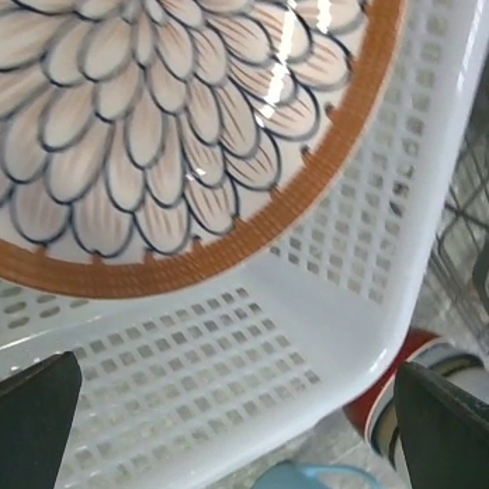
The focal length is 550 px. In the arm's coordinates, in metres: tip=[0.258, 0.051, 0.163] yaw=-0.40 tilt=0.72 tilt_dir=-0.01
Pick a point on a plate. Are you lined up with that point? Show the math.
Plate: at (90, 100)
Spot straight below the gripper: (102, 246)
Gap right in the picture ≈ 0.011 m, ignoring height (the point only appears left of the landing spot because of the viewpoint)
Gap up in the picture ≈ 0.046 m
Picture right, in the arm's axes = (cos(yaw), sin(yaw)) = (cos(-0.40), sin(-0.40)) = (0.921, -0.389)
Picture up, in the arm's axes = (-sin(yaw), cos(yaw)) = (0.389, 0.921)
Move = gap right · picture right + gap up · picture up = 0.011 · (0.921, -0.389) + 0.046 · (0.389, 0.921) = (0.028, 0.038) m
Goal = tip + move = (0.258, 0.051) + (0.028, 0.038) = (0.286, 0.089) m
Distance to move = √(0.028² + 0.038²) = 0.047 m
Lined up (within 0.02 m)? 0.047 ≥ 0.02, so no
